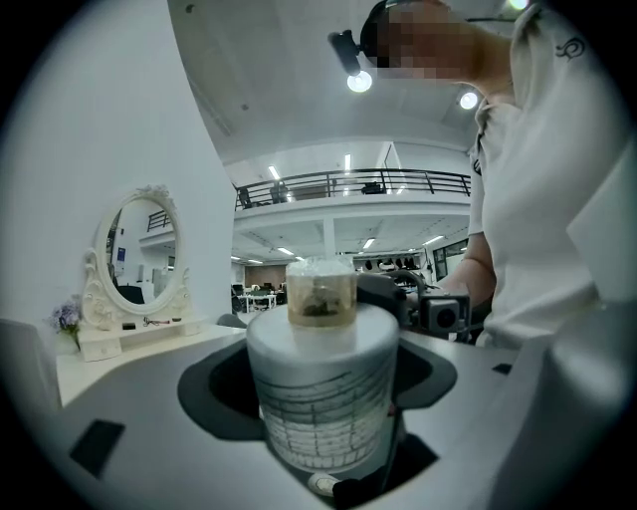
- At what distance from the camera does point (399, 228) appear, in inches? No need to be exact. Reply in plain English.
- The depth of point (399, 228) is 152 inches.
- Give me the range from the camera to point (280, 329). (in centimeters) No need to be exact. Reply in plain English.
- Relative to the camera, point (280, 329) sits at a depth of 8 centimeters.
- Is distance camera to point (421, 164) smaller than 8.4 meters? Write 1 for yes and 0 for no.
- 1
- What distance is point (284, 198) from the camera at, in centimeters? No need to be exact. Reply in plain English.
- Seen from the camera, point (284, 198) lies at a depth of 375 centimeters.
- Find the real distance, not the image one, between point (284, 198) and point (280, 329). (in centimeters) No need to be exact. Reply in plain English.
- The distance of point (284, 198) from point (280, 329) is about 407 centimeters.
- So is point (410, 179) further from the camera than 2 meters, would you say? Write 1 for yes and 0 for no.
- 1
